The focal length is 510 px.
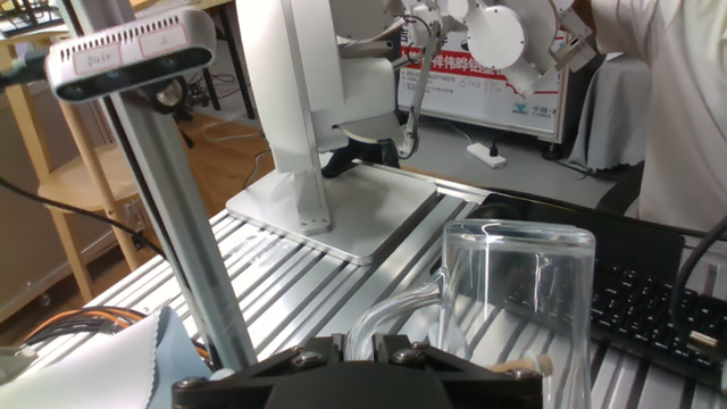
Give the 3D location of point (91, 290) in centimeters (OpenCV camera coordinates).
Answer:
(-105.6, 34.6, 197.8)

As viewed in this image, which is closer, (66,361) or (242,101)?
(66,361)

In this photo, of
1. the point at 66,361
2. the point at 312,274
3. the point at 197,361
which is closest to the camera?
the point at 197,361

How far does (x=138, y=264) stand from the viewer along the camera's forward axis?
1458mm

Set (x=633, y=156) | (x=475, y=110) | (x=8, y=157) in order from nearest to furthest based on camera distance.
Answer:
(x=8, y=157) → (x=633, y=156) → (x=475, y=110)

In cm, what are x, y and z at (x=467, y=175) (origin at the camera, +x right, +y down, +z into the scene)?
(51.0, -12.4, 260.2)

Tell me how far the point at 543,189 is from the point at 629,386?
203.4 centimetres

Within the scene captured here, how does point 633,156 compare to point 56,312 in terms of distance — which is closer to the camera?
point 56,312

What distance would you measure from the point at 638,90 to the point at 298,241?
1963mm

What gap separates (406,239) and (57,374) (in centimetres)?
44.0

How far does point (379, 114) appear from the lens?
2.232 ft

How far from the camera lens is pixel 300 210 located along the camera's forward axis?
76.2 centimetres

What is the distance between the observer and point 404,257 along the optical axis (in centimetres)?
68.7

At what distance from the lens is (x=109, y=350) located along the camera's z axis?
55.6cm

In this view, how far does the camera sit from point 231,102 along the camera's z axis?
3877mm

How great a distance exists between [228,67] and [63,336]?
13.159ft

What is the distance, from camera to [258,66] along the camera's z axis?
61.2cm

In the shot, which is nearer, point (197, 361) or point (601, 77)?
point (197, 361)

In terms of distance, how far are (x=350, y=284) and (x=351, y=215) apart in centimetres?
13.7

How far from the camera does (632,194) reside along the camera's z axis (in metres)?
1.149

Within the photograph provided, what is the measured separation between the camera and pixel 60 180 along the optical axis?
1.576 meters

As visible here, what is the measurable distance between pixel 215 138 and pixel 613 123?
7.725 feet

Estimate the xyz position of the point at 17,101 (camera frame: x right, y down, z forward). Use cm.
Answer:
(-91.5, -25.7, 134.9)
